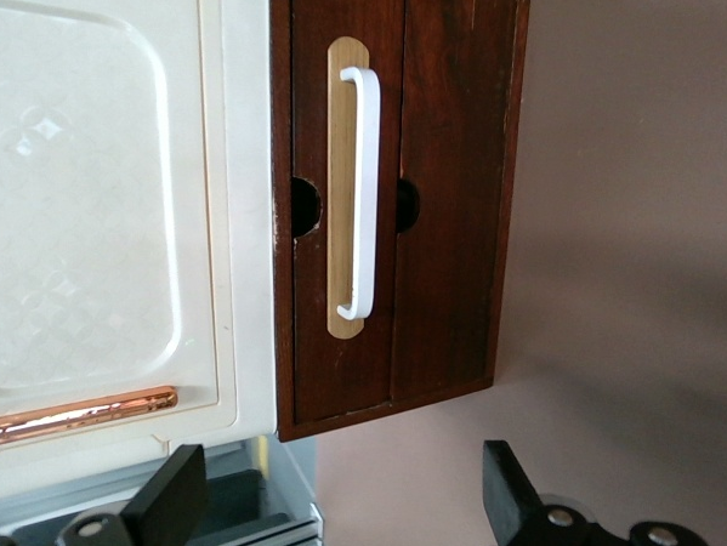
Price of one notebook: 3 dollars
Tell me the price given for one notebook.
3 dollars
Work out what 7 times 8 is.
56
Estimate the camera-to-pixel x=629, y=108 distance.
Approximately 29.4 centimetres.
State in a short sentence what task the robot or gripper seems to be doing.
It seems to be approaching a handle to open or close a drawer.
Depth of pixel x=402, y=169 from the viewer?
The depth is 34.6 centimetres.
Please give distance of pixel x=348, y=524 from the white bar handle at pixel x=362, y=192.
Approximately 71.7 centimetres.
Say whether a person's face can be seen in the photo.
No, there isn't one.
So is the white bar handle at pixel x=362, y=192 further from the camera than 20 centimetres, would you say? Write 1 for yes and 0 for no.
1
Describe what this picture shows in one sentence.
A dark brown wooden unit with a white handle on a light wood strip sits beside a cream panel with a shiny copper-coloured handle, with black gripper parts at the bottom edge.
